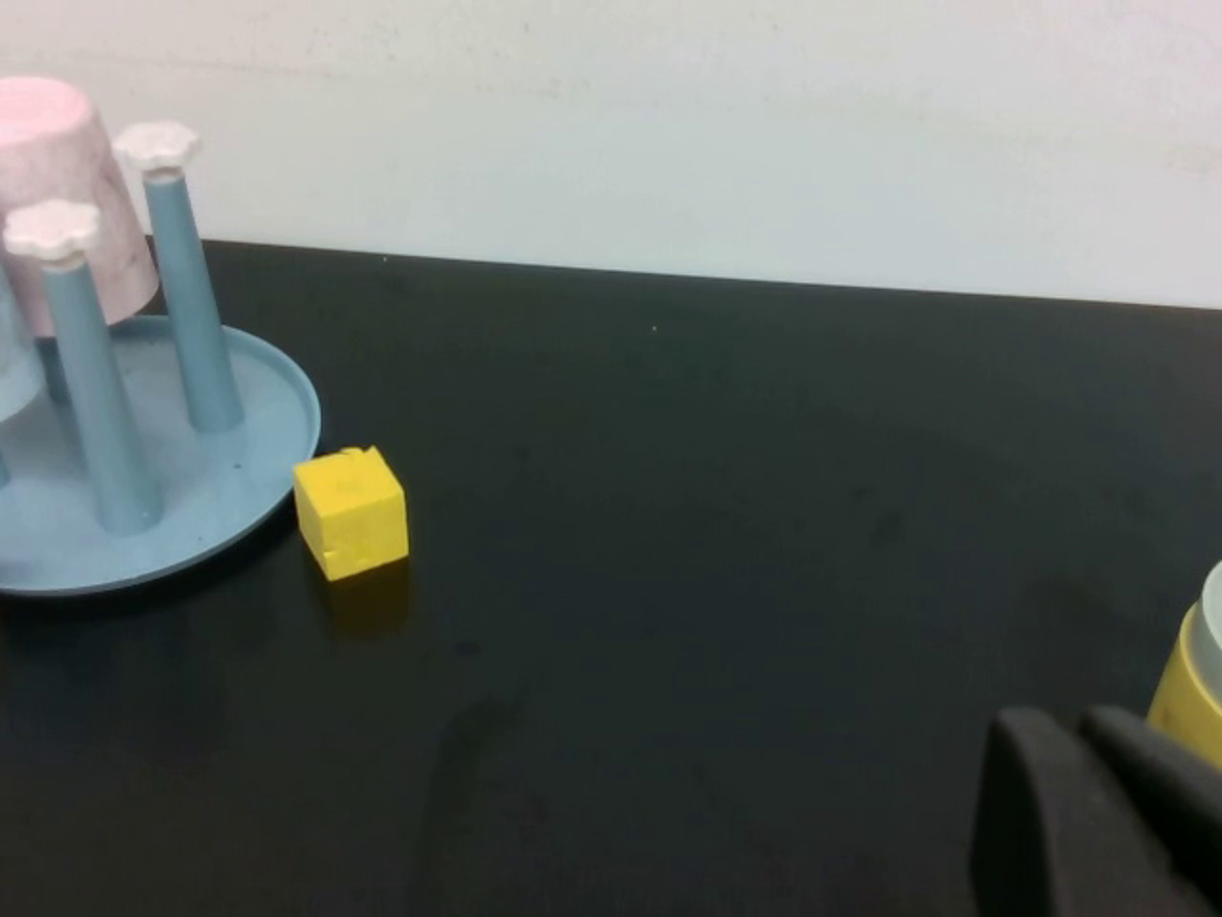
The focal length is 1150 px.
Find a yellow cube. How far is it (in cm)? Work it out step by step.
Location: (350, 497)
Endpoints: (333, 454), (371, 569)
Size in the image = sqrt((371 - 333)^2 + (569 - 454)^2) = 121 px
Physical size: about 4.8 cm
Depth = focal length * physical size / size in the image = 1150 * 4.8 / 121 = 45.6 cm
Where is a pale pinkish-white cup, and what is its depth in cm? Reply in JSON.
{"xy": [58, 153], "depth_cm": 40.2}
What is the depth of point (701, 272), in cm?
66.6
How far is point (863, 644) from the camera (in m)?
0.441
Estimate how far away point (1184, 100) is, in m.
0.597
